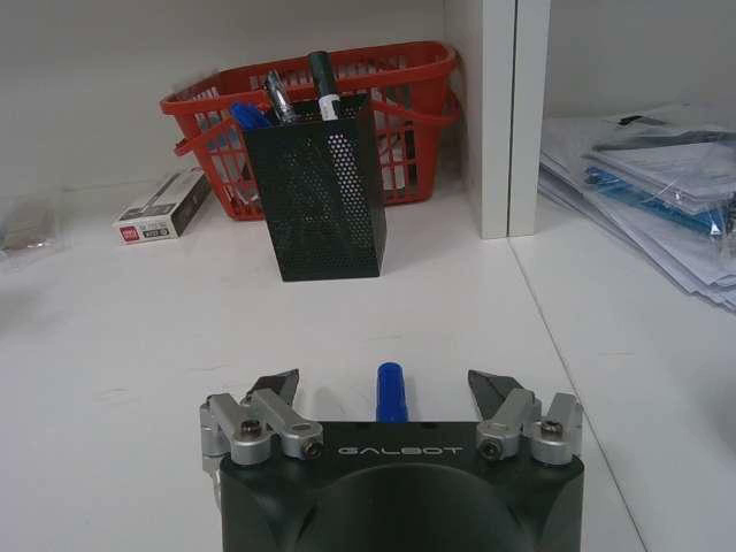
the spot at pixel column 629, row 297 distance from viewpoint - 0.253 m
the red basket at pixel column 397, row 81 / the spot at pixel column 687, row 193 distance - 0.203 m
distance camera to the red basket at pixel column 397, row 81 - 0.323 m
